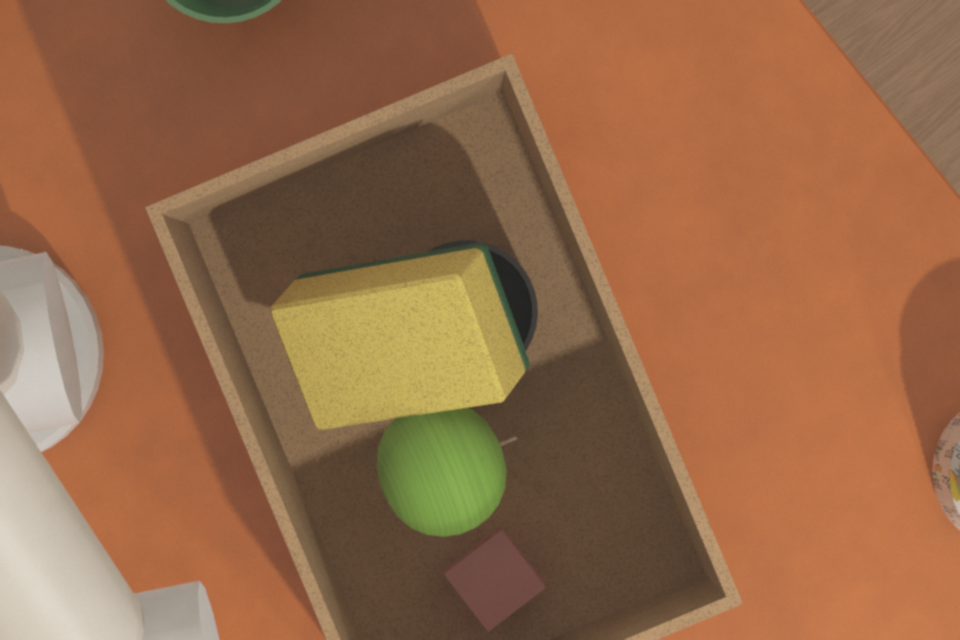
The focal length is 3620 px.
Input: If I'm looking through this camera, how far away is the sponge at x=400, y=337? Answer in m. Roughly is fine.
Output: Around 1.9 metres.
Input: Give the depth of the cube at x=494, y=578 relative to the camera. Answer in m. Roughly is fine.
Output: The camera is 1.9 metres from the cube at x=494, y=578.
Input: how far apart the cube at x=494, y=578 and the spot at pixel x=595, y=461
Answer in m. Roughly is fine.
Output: Roughly 0.1 metres.
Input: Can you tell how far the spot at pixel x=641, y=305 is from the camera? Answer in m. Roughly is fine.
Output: About 2.0 metres from the camera.
